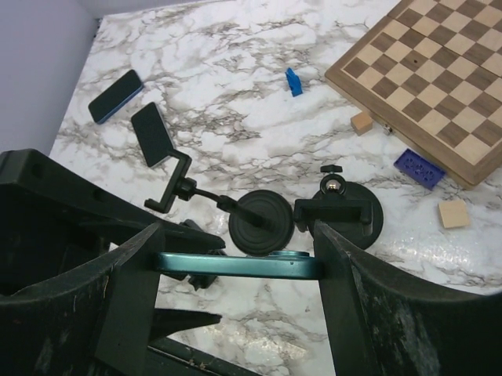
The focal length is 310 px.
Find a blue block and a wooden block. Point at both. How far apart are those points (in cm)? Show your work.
Blue block: at (419, 168), depth ~ 44.8 cm
Wooden block: at (452, 211), depth ~ 40.9 cm
Difference in the image plane ~ 6.4 cm
Depth difference = 44.8 - 40.9 = 3.9 cm
Total distance = sqrt(difference in the image plane**2 + depth difference**2) = sqrt(6.4**2 + 3.9**2) = 7.5 cm
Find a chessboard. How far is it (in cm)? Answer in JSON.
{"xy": [424, 70], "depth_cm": 46.7}
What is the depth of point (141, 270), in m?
0.113
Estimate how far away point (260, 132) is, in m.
0.565
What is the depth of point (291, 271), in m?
0.122
